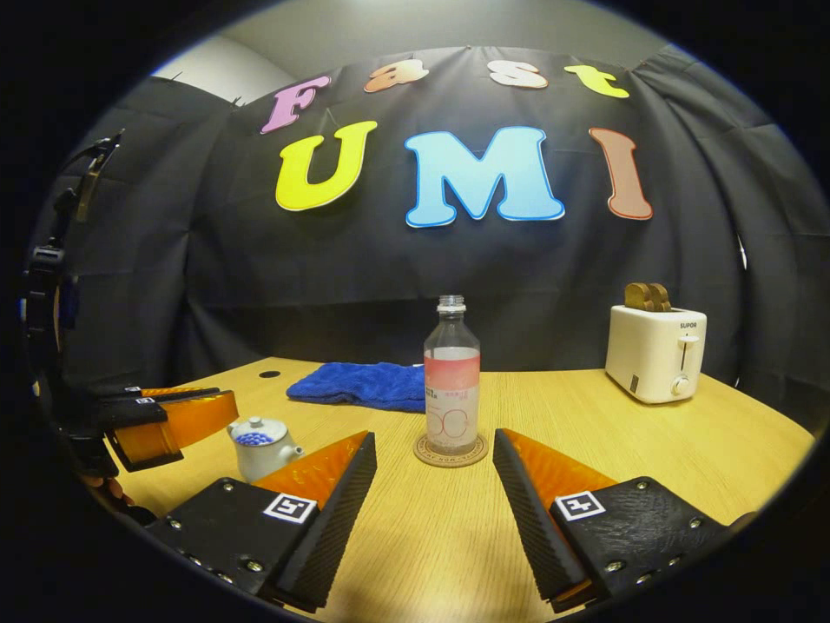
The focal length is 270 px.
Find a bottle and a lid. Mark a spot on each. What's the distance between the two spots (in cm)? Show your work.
Bottle: pixel (452, 354), depth ≈ 26.6 cm
Lid: pixel (263, 430), depth ≈ 19.9 cm
Offset in the image plane ≈ 19.3 cm
Depth offset = 26.6 - 19.9 = 6.7 cm
Total distance = √(offset in the image plane² + depth offset²) = √(19.3² + 6.7²) = 20.4 cm
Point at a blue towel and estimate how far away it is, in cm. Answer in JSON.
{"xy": [383, 385], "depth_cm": 46.4}
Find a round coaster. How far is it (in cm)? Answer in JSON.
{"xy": [464, 459], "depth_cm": 26.8}
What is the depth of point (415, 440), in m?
0.317
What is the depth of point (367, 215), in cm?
61.4
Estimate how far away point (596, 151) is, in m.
0.466
